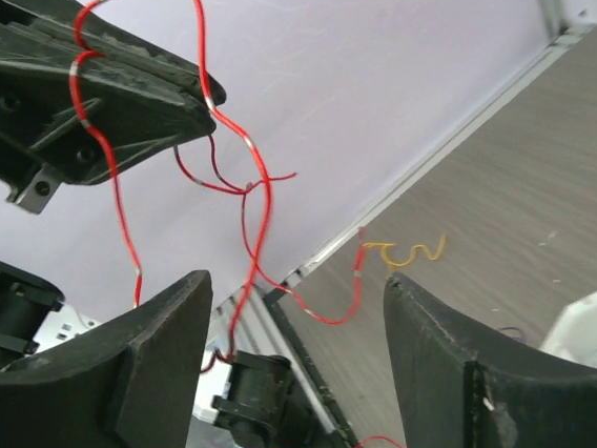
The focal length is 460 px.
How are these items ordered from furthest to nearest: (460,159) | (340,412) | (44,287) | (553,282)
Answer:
(460,159)
(340,412)
(553,282)
(44,287)

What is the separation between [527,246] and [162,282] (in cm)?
55.4

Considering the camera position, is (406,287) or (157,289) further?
(157,289)

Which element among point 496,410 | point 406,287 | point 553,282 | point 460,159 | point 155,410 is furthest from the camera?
point 460,159

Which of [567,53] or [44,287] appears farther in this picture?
[567,53]

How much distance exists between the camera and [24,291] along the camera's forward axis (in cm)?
46.1

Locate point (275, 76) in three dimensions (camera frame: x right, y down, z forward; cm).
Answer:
(-3.4, -22.2, 68.5)

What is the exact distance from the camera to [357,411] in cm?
53.8

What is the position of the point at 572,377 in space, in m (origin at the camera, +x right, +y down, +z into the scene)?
(0.038, 0.021, 0.062)

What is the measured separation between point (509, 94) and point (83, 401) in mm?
835

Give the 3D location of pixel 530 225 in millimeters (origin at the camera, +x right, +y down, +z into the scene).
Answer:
(293, 2, 569)

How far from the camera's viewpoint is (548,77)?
28.75 inches

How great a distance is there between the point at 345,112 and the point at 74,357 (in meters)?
0.715

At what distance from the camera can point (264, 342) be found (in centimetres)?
70.4

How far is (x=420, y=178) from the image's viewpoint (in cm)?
74.4

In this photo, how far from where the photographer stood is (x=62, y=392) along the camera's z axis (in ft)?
0.198

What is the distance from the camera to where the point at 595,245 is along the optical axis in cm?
50.4

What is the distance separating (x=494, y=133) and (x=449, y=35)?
0.622 ft

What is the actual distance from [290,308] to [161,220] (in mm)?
246

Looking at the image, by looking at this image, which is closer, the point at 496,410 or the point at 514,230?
the point at 496,410

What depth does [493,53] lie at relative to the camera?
81.1 centimetres

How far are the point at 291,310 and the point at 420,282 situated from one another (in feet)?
0.703

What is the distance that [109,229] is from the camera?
2.254 ft
